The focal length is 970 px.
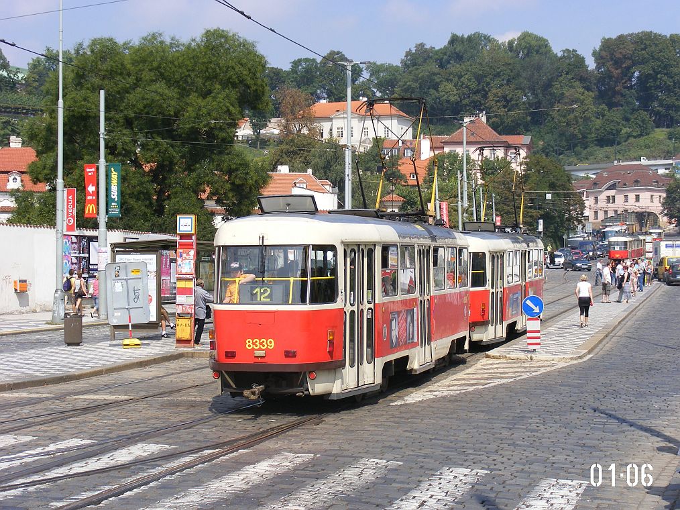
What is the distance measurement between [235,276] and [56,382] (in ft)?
19.3

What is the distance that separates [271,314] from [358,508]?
5086mm

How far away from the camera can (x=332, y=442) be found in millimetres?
11016

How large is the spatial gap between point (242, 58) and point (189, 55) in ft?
9.60

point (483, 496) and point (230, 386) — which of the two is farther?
point (230, 386)

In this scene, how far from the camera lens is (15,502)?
8164 mm

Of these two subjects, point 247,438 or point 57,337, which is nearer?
point 247,438

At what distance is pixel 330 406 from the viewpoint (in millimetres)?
14078

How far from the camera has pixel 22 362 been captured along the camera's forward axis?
20.1 metres

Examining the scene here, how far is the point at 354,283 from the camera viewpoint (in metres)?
13.6

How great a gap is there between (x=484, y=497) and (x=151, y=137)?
148ft

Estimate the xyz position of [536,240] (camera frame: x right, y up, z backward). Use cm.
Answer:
(626, 46, -3091)

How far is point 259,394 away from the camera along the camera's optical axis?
1282 cm

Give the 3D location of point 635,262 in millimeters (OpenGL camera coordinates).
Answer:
(21689, -566, -71062)

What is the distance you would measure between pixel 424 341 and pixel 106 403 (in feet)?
18.0

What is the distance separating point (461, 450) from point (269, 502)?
9.92 feet

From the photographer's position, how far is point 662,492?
8.73 meters

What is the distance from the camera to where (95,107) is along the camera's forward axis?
4912cm

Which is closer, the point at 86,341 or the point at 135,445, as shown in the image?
the point at 135,445

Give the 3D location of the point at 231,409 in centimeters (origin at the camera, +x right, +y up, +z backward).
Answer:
(-154, -219, -1377)

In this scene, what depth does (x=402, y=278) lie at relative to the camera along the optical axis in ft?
51.0

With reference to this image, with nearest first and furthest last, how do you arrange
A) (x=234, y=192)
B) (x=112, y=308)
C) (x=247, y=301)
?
(x=247, y=301), (x=112, y=308), (x=234, y=192)

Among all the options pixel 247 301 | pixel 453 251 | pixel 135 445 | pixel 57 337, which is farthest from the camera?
pixel 57 337
